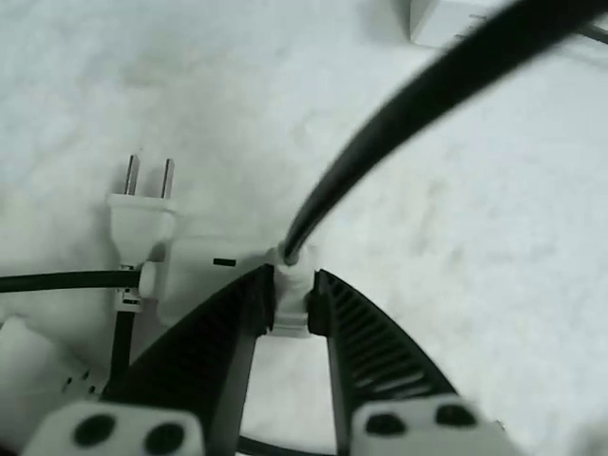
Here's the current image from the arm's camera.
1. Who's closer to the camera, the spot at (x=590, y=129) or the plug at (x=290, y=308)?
the plug at (x=290, y=308)
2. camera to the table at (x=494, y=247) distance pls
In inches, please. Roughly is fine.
roughly 6 in
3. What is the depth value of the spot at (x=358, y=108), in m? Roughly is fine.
roughly 0.17 m
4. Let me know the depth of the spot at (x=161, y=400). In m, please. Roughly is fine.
roughly 0.08 m
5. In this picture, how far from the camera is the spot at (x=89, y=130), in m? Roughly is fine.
roughly 0.17 m
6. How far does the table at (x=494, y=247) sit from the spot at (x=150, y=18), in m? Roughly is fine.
roughly 0.17 m
